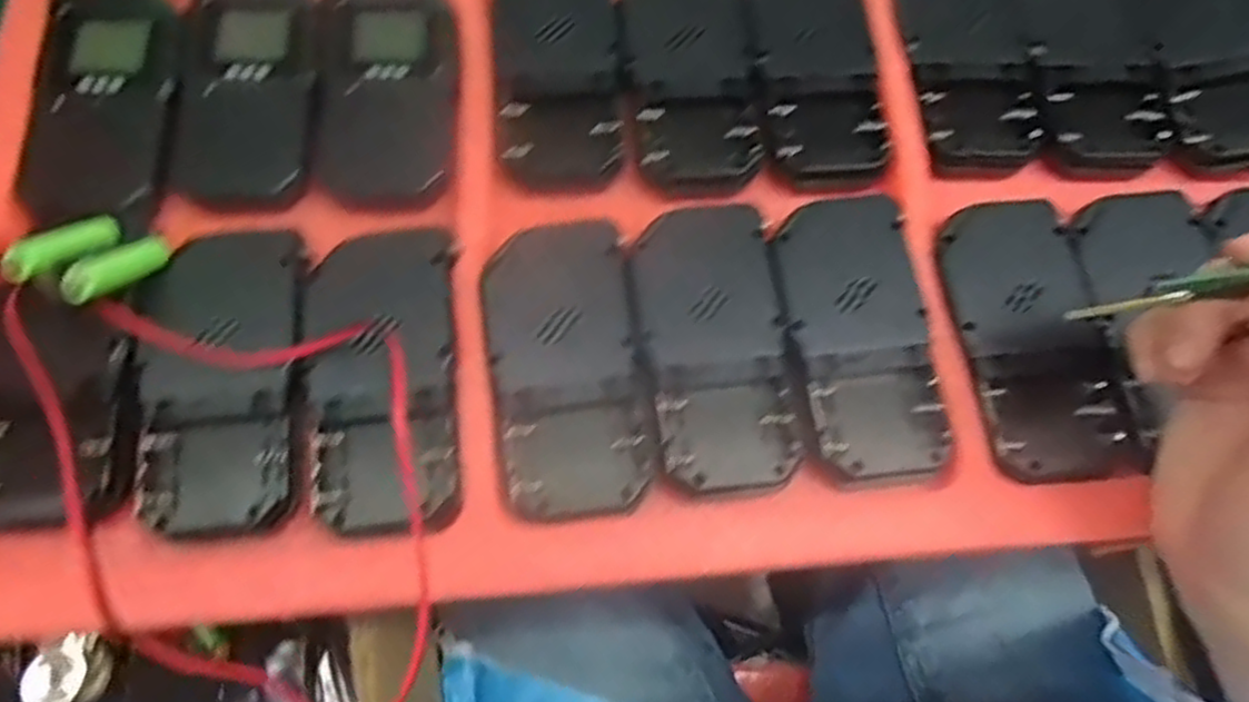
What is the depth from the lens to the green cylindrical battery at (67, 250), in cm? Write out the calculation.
Opposite edges: (0, 268), (119, 224)
Actual size across the view: about 4.6 cm
Size in the image = sqrt((119 - 0)^2 + (268 - 224)^2) = 127 px
Focal length: about 780 px
Depth = focal length * actual size / size in the image = 780 * 4.6 / 127 = 28.3 cm
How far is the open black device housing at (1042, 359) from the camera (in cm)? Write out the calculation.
Opposite edges: (990, 203), (1078, 480)
Actual size across the view: about 11.6 cm
Size in the image = sqrt((1078 - 990)^2 + (480 - 203)^2) = 291 px
Depth = focal length * actual size / size in the image = 780 * 11.6 / 291 = 31.1 cm
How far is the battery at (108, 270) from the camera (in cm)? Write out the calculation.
Opposite edges: (58, 291), (173, 249)
Actual size across the view: about 4.4 cm
Size in the image = sqrt((173 - 58)^2 + (291 - 249)^2) = 122 px
Depth = focal length * actual size / size in the image = 780 * 4.4 / 122 = 28.1 cm
